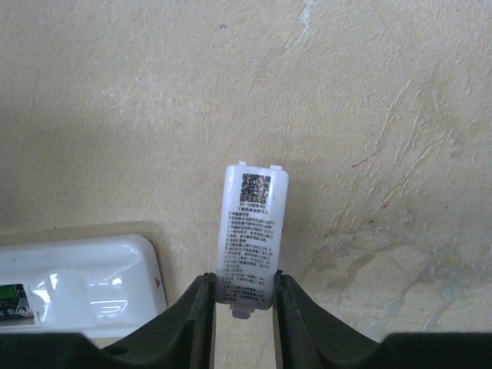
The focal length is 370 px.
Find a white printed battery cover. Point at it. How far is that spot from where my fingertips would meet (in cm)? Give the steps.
Where the fingertips would meet: at (246, 278), depth ~ 14.8 cm
White printed battery cover: at (251, 231), depth ~ 14.2 cm
Ahead = object depth - fingertip depth = 14.2 - 14.8 = -0.6 cm
Right of the fingertips ~ 0.2 cm
Down from the fingertips ~ -1.8 cm
Straight-line distance = sqrt(ahead**2 + right**2 + down**2) = sqrt((-0.6)**2 + 0.2**2 + (-1.8)**2) = 1.9 cm
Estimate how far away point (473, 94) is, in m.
0.148
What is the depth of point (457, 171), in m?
0.156
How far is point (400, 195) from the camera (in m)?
0.162
